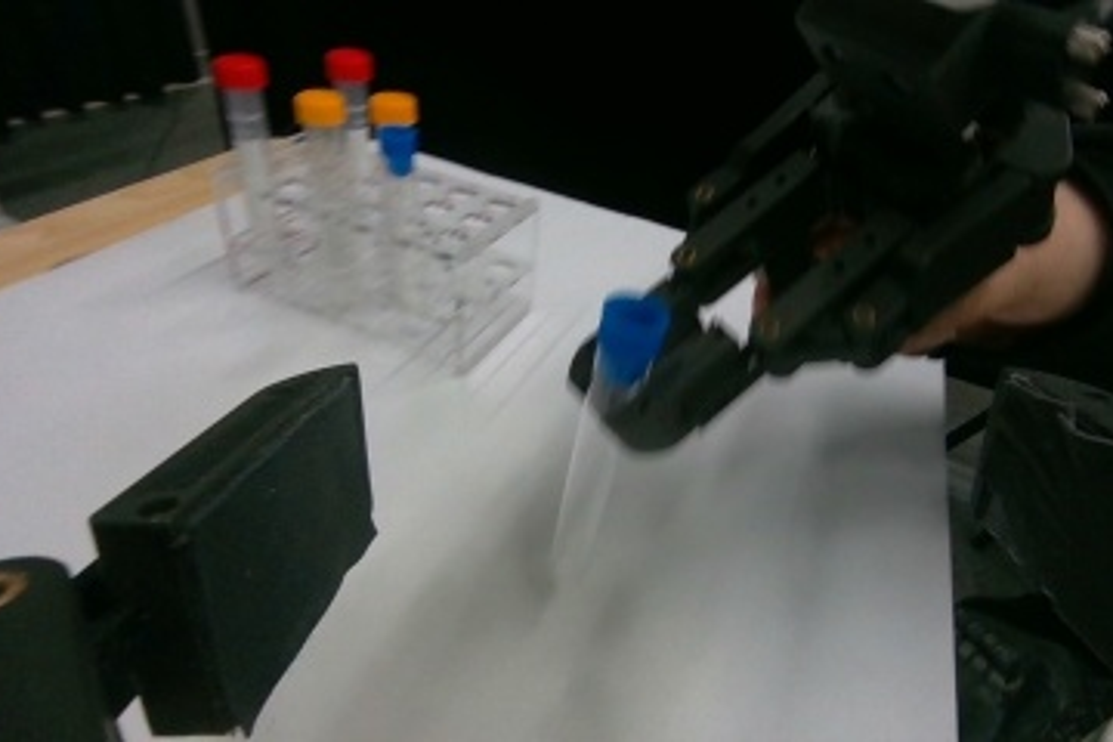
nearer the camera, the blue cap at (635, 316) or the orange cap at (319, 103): the blue cap
